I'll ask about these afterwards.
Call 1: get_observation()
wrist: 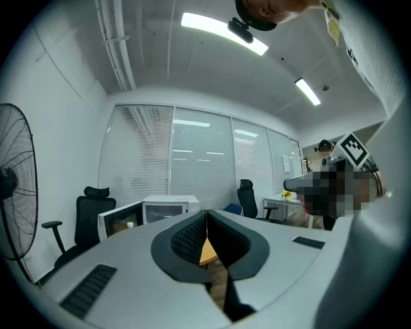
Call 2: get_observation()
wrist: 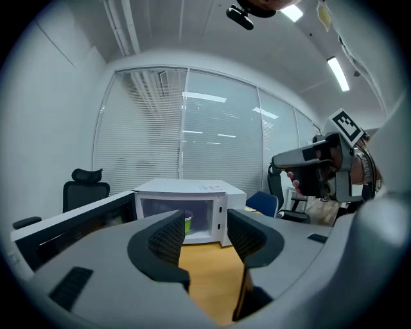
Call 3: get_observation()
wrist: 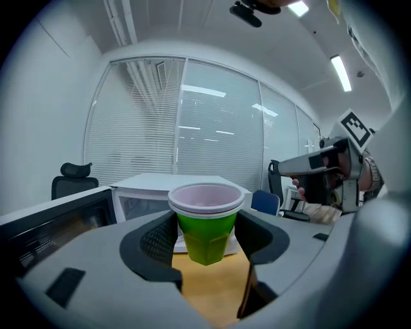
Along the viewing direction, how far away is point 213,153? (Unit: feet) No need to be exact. 3
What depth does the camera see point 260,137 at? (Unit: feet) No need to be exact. 4
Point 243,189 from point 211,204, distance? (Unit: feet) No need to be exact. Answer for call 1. 2
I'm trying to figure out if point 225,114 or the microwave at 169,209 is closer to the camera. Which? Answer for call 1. microwave at 169,209
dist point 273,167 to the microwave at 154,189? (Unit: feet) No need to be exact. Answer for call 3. 4
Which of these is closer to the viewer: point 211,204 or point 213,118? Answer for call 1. point 211,204
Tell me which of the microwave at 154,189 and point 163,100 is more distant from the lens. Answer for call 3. point 163,100
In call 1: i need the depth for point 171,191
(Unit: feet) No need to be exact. 5
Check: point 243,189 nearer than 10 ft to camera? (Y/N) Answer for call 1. Y.
